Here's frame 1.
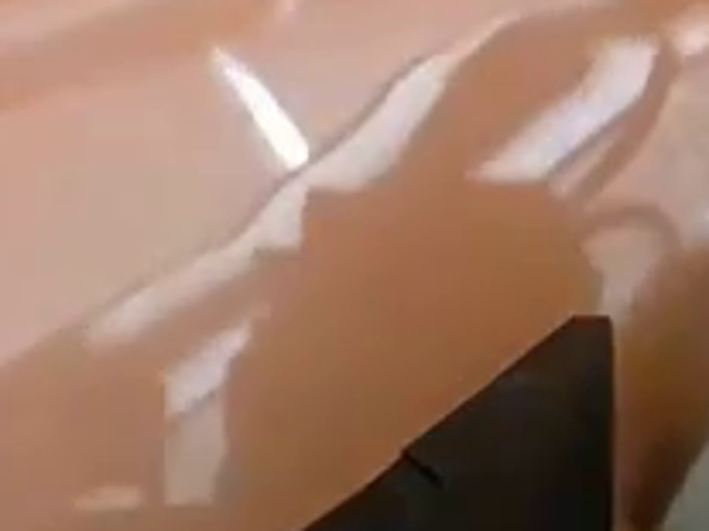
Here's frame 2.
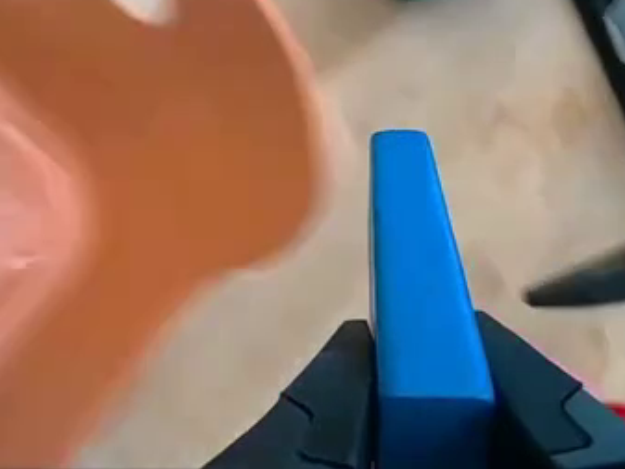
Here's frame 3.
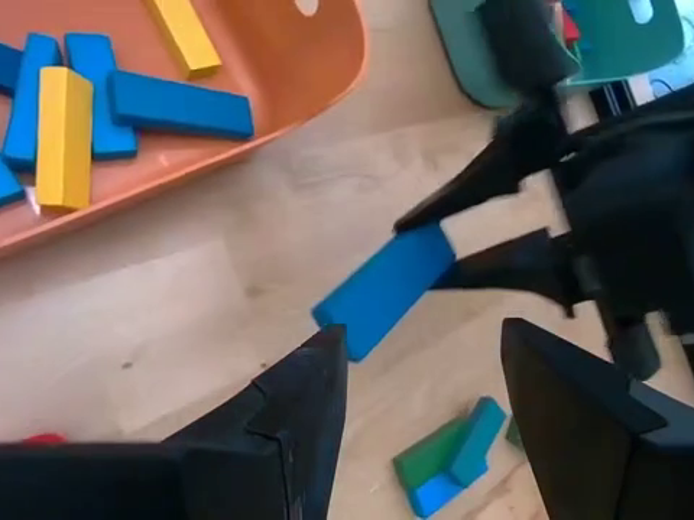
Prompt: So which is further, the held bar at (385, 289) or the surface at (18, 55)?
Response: surface at (18, 55)

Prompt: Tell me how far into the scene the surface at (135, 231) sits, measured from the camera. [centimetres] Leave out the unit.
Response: 29.9

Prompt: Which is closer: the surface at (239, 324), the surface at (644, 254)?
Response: surface at (644, 254)

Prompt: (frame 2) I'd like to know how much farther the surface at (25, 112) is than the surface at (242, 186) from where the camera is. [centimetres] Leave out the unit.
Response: 4.9

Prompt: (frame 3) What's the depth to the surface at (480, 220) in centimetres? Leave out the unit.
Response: 45.5

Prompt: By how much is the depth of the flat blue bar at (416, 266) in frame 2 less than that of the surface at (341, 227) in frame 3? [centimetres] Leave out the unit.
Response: 27.7

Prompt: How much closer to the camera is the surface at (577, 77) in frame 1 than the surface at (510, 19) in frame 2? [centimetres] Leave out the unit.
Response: 34.6

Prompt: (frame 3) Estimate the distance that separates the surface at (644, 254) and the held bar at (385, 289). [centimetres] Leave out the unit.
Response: 10.7

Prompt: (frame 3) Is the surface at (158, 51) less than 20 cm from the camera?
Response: no

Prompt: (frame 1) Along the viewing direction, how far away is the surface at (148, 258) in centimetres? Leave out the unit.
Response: 12.5

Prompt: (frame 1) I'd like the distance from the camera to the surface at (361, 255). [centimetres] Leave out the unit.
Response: 12.4

